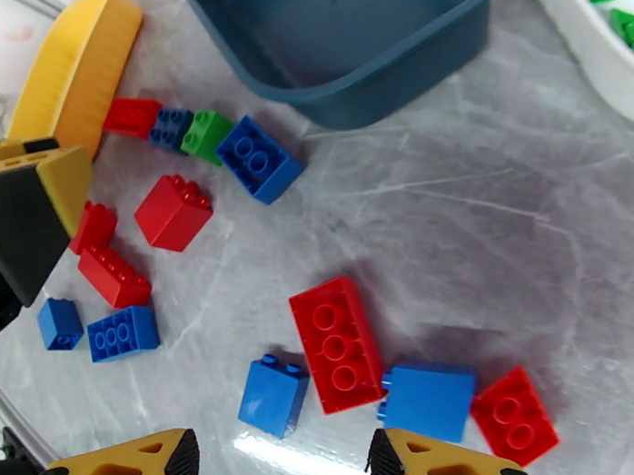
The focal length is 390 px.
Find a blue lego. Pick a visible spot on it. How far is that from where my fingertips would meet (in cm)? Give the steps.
Where the fingertips would meet: pixel (289, 447), depth ≈ 9.0 cm
Blue lego: pixel (274, 396), depth ≈ 20.3 cm
Ahead = object depth - fingertip depth = 20.3 - 9.0 = 11.3 cm
Right of the fingertips ≈ -0.5 cm
Down from the fingertips ≈ 2.8 cm
Distance = √(ahead² + right² + down²) = √(11.3² + (-0.5)² + 2.8²) = 11.7 cm
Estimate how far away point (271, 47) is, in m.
0.25
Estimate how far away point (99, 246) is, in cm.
29.0
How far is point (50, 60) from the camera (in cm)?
38.3
